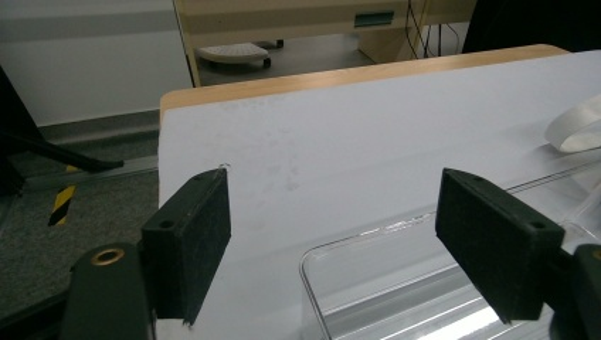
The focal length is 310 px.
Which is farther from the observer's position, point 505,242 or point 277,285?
point 277,285

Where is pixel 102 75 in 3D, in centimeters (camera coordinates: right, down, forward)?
(-79.6, -37.8, 122.4)

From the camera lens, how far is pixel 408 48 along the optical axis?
5.489 ft

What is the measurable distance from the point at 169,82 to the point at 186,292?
1.440 metres

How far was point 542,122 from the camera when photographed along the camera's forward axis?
0.389 meters

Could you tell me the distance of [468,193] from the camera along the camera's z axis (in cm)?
8.7

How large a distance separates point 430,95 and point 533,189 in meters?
0.192

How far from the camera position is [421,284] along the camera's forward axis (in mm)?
221

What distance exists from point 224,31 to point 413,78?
3.569ft

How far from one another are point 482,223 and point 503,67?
561 mm

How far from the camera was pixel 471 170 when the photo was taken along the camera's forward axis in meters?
0.318

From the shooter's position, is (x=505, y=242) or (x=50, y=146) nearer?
(x=505, y=242)

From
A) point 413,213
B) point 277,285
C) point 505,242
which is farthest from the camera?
point 413,213

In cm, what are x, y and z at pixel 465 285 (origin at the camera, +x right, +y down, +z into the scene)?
(11.9, 8.3, 22.1)

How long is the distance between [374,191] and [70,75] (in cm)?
137.1

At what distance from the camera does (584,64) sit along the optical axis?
0.530m

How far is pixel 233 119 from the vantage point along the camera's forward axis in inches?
15.03

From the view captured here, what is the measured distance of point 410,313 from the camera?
0.674 ft

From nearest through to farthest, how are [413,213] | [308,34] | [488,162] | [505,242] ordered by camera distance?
[505,242], [413,213], [488,162], [308,34]

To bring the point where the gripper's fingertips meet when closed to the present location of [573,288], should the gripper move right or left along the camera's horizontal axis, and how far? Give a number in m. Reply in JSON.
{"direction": "right", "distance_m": 0.044}

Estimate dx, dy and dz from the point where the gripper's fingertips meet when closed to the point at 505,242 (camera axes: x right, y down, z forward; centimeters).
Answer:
(4.0, 1.0, -4.0)

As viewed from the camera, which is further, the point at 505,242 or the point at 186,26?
the point at 186,26

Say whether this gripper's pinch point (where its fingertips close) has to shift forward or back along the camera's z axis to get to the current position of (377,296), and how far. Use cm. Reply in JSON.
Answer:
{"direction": "forward", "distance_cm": 10.0}

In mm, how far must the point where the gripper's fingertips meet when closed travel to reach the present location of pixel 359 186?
191

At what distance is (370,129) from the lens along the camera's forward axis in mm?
371

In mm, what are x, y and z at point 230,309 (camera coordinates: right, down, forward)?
(-48, 95, 208)

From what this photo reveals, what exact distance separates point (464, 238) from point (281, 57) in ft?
6.871
